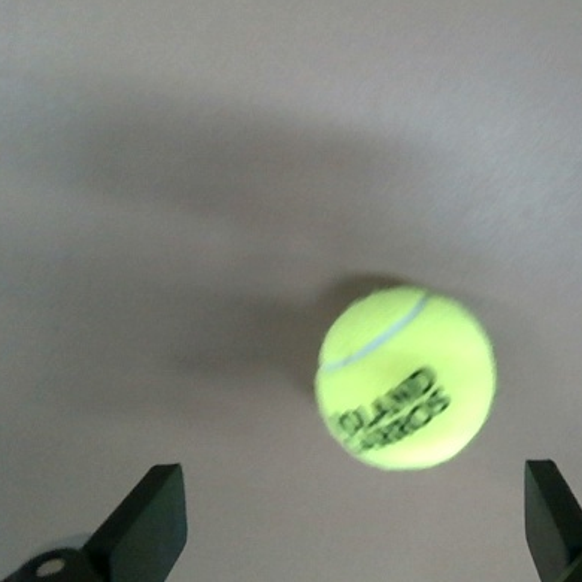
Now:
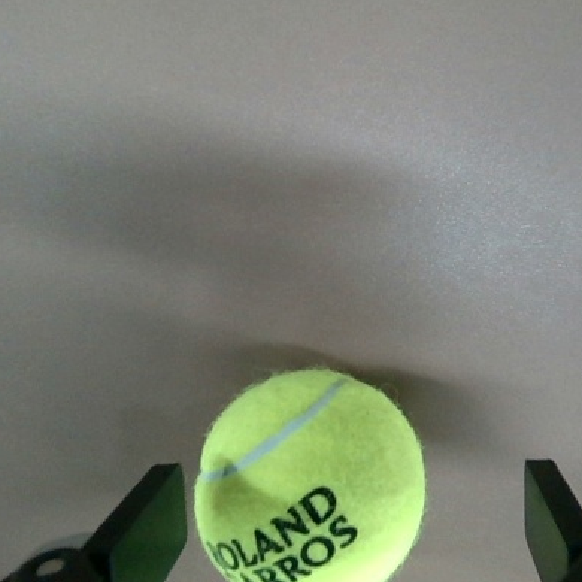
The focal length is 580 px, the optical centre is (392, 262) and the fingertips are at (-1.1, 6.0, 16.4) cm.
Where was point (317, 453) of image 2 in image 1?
[417, 346]
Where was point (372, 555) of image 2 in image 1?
[456, 423]
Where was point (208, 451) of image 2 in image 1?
[328, 349]
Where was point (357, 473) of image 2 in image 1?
[447, 361]
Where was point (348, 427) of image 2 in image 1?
[438, 328]
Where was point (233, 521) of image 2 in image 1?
[354, 396]
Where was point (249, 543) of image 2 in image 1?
[368, 412]
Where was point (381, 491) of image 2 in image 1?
[464, 375]
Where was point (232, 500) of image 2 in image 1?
[353, 381]
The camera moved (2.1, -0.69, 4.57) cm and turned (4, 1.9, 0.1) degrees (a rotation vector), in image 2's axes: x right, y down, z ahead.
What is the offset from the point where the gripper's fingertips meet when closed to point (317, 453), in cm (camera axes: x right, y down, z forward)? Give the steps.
In image 1: (417, 346)
Lens distortion: small
With the camera's turn undone = (417, 346) rotated by (-4, -1.9, -0.1) degrees = (398, 388)
Shift in x = 398 - 317 = 81 px
Pixels from centre = 398 - 392 = 6 px
Depth = (focal length * move right - pixels from centre * move ahead) / shift = (580 * 2.1 - 6 * 4.57) / 81 = (1218 - 27.42) / 81 = 1190.58 / 81 = 14.7 cm
Right of the camera = (x - centre x) * depth / focal length = (317 - 392) * 14.7 / 580 = -1.9 cm
Down from the camera = (y - centre y) * depth / focal length = (453 - 262) * 14.7 / 580 = 4.8 cm
From the fingertips = (right, down, depth) - fingertips = (-1.9, 4.8, 14.7) - (-1.1, 6.0, 16.4) = (-0.8, -1.2, -1.7) cm
Would the fingertips close on that exact spot? maybe
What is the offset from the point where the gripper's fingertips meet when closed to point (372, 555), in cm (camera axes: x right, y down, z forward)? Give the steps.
In image 1: (456, 423)
Lens distortion: small
With the camera's turn undone = (456, 423) rotated by (-4, -1.9, -0.1) degrees = (438, 467)
Shift in y = 467 - 555 = -88 px
Pixels from centre = 467 - 262 = 205 px
Depth = (focal length * move down - pixels from centre * move ahead) / shift = (580 * (-0.69) - 205 * 4.57) / (-88) = (-400.2 - 936.85) / (-88) = -1337.05 / (-88) = 15.2 cm
Right of the camera = (x - centre x) * depth / focal length = (372 - 392) * 15.2 / 580 = -0.5 cm
Down from the camera = (y - centre y) * depth / focal length = (555 - 262) * 15.2 / 580 = 7.7 cm
From the fingertips = (right, down, depth) - fingertips = (-0.5, 7.7, 15.2) - (-1.1, 6.0, 16.4) = (0.6, 1.7, -1.2) cm
Would the fingertips close on that exact spot? maybe
